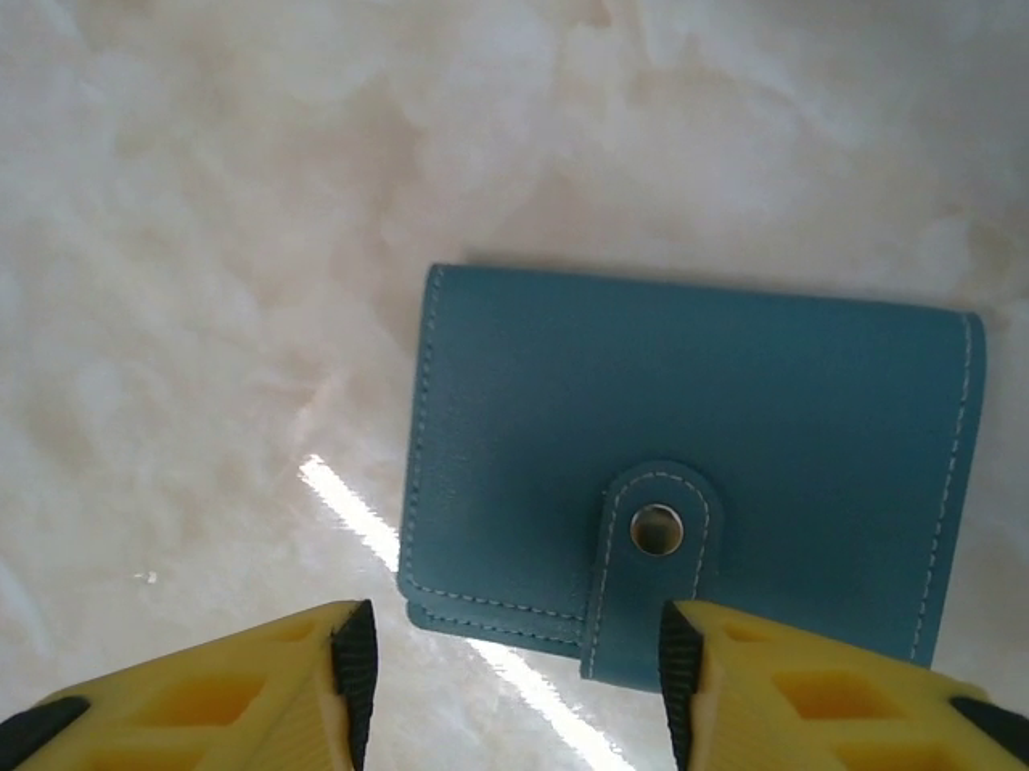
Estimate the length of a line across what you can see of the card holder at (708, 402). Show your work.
Real size ~ 10.6 cm
Opposite edges: (408, 463), (960, 515)
Size in the image = sqrt((960 - 408)**2 + (515 - 463)**2) = 554 px
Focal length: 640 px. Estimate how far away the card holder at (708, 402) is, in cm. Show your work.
Depth = focal length * real size / size in the image = 640 * 10.6 / 554 = 12.2 cm
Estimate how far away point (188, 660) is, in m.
0.071
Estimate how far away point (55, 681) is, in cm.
16.5
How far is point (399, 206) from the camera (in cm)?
14.5
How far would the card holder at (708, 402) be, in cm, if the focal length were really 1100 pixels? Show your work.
Depth = focal length * real size / size in the image = 1100 * 10.6 / 554 = 21.0 cm
